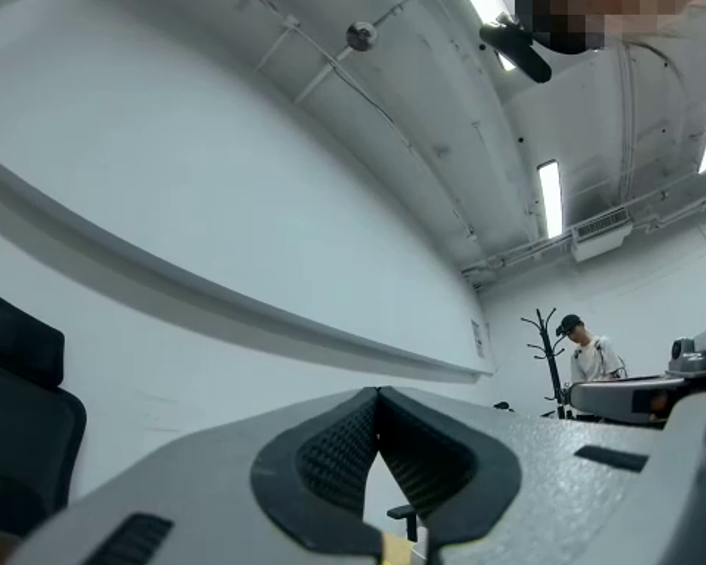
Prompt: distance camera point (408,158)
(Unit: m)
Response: 1.93

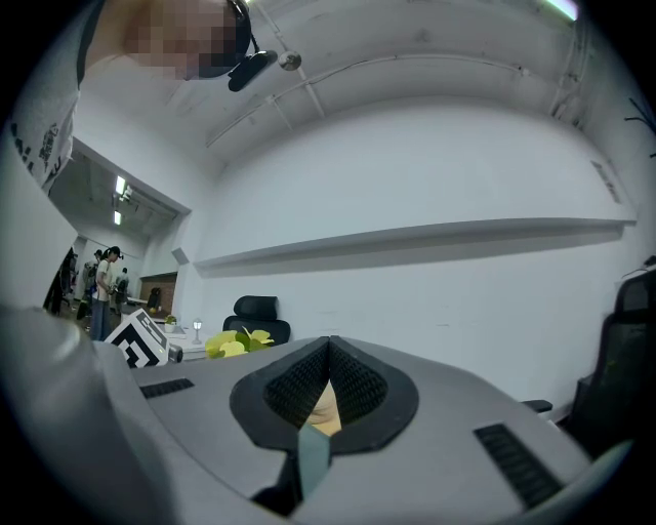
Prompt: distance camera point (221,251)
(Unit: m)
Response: 1.26

